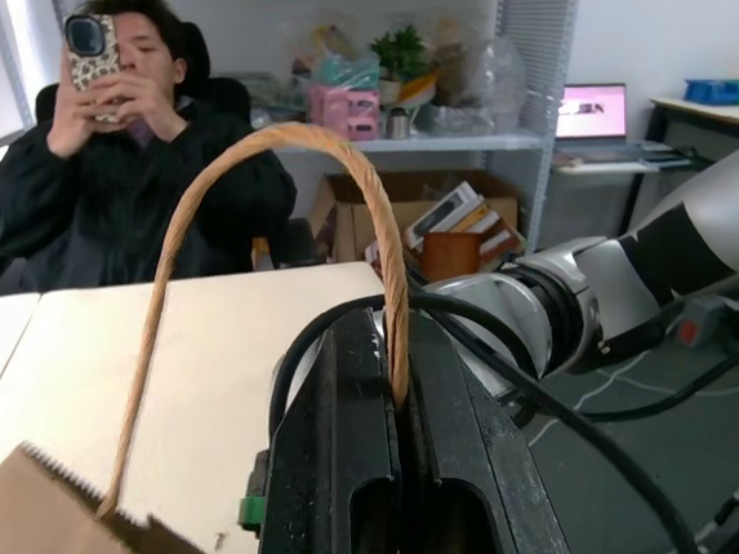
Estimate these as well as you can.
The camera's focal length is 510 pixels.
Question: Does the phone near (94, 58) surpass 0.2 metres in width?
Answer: No

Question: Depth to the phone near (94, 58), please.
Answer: Approx. 79.3 centimetres

